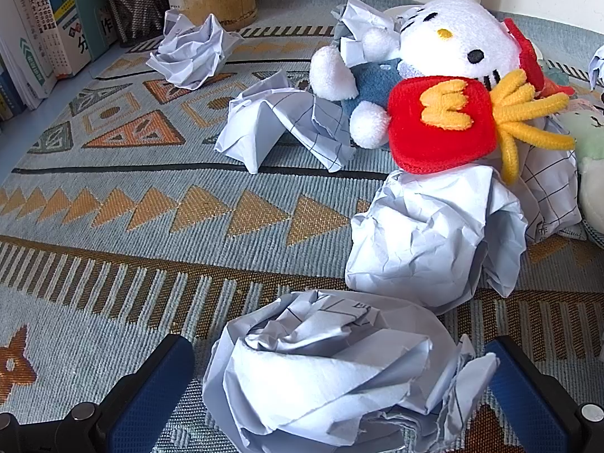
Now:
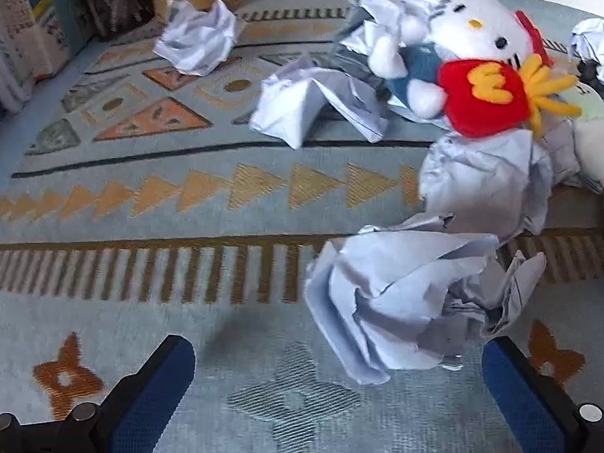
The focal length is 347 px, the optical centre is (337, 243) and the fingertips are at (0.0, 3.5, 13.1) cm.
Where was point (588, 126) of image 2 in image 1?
[599, 166]
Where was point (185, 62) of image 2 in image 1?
[175, 76]
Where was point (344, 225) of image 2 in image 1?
[276, 264]
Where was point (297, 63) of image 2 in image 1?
[269, 82]
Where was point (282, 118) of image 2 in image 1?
[239, 141]
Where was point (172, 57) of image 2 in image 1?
[164, 71]
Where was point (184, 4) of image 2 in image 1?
[179, 17]
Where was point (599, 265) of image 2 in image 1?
[589, 341]
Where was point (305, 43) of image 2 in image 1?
[302, 61]
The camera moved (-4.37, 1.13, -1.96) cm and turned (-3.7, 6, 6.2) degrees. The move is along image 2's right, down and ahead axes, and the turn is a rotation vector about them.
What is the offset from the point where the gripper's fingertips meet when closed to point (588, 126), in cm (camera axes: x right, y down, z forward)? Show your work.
Match in image 1: (599, 166)
Lens distortion: too large to triangulate
Depth by eye ≈ 16.7 cm
Right of the camera ≈ 15.8 cm
Down from the camera ≈ -7.4 cm
From the fingertips = (right, down, depth) − fingertips = (15.8, -7.4, 16.7) − (0.0, 3.5, 13.1) = (15.8, -10.9, 3.6) cm
If I closed now, would that point be between the fingertips? no
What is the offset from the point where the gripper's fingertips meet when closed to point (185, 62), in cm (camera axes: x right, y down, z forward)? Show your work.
Match in image 1: (175, 76)
Lens distortion: too large to triangulate
Depth by eye ≈ 22.1 cm
Right of the camera ≈ -11.7 cm
Down from the camera ≈ -13.8 cm
From the fingertips = (right, down, depth) − fingertips = (-11.7, -13.8, 22.1) − (0.0, 3.5, 13.1) = (-11.7, -17.3, 9.0) cm
If I closed now, would that point be between the fingertips? no
